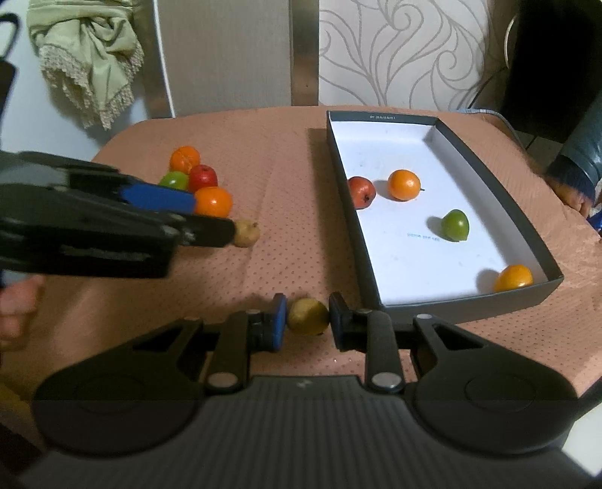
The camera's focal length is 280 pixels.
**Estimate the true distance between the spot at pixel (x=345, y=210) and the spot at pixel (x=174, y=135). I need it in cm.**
They're about 34.3 cm apart.

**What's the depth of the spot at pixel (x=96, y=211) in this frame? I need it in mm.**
The depth is 85 mm.

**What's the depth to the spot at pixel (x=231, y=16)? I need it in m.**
Roughly 0.416 m.

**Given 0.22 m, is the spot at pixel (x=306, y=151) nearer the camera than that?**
no

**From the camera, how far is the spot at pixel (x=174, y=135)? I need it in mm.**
It's about 420 mm away.

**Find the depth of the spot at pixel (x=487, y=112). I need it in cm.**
Roughly 53.7 cm from the viewpoint.

